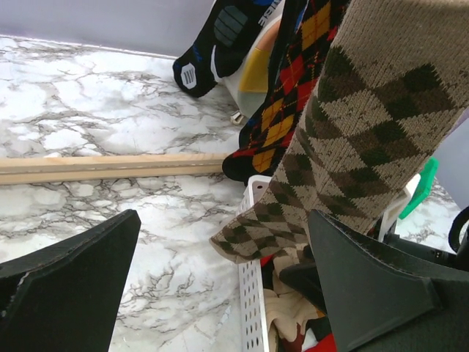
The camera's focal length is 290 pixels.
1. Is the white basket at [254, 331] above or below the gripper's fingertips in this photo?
below
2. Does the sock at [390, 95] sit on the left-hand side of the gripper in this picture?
nope
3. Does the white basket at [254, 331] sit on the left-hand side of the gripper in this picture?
nope
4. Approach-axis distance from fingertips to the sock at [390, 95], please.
0.9 inches
